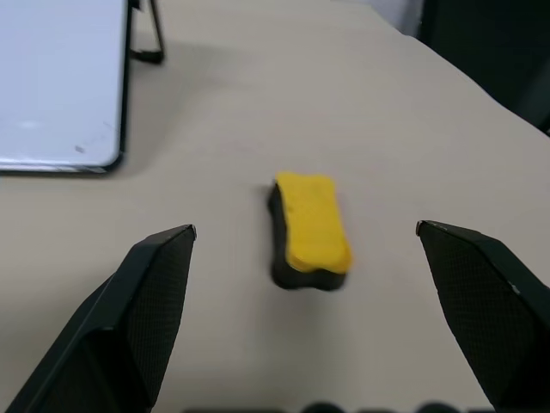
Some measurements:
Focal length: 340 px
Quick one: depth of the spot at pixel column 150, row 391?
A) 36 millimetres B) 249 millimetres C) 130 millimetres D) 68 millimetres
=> D
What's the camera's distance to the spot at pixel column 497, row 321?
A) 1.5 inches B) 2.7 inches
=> B
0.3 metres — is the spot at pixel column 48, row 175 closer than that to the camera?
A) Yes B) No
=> A
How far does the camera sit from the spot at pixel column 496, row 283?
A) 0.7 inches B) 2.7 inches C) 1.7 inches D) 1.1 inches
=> B
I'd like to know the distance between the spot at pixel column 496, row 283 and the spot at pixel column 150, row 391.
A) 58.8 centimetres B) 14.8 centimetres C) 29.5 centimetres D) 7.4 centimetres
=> D
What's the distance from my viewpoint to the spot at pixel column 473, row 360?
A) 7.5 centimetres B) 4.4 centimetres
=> A
